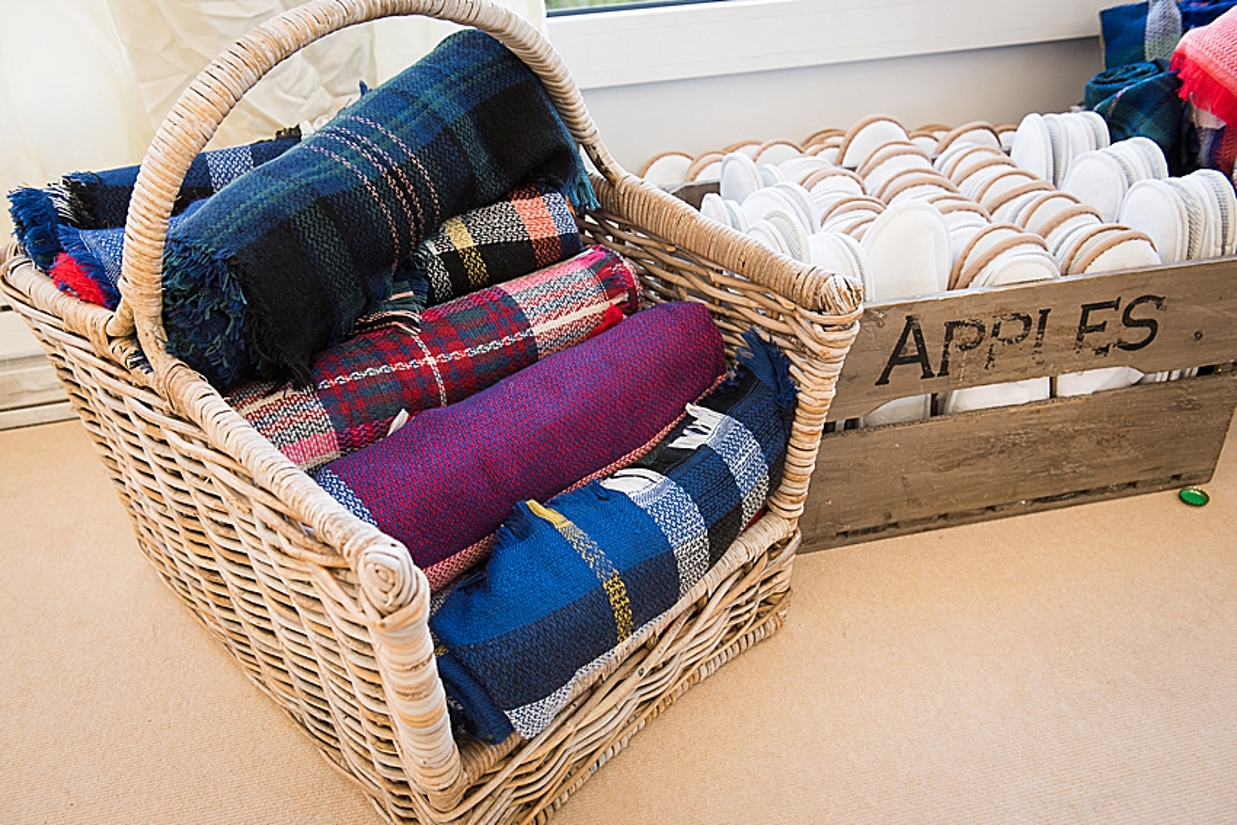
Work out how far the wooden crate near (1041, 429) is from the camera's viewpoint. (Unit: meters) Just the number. 1.329
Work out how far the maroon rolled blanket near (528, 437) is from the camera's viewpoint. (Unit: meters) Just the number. 1.054
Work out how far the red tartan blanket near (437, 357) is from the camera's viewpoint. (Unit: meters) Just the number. 1.102
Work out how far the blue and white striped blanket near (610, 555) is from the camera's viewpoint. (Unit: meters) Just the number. 1.005
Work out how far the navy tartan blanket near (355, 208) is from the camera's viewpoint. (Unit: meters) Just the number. 1.055
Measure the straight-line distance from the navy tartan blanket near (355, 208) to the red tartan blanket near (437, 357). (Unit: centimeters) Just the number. 14.5
